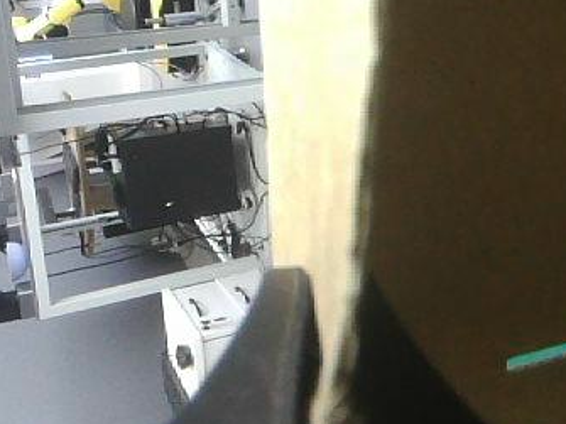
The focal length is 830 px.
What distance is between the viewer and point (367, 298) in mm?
106

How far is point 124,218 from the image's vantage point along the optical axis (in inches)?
110.78

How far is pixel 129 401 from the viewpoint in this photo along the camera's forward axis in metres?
2.693

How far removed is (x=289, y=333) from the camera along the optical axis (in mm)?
98

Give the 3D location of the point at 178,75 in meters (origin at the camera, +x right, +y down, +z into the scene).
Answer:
(-0.388, -0.506, 3.065)

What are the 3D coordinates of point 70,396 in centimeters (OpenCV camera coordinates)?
(-65.3, 55.9, 270.9)

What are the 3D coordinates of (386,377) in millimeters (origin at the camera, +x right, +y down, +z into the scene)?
(11, 17, 88)

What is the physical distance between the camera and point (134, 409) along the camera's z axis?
8.709 feet

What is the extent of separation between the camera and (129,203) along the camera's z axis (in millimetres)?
2806

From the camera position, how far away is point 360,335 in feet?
0.316

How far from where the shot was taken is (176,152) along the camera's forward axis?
2.820 metres

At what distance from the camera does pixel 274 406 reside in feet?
0.276
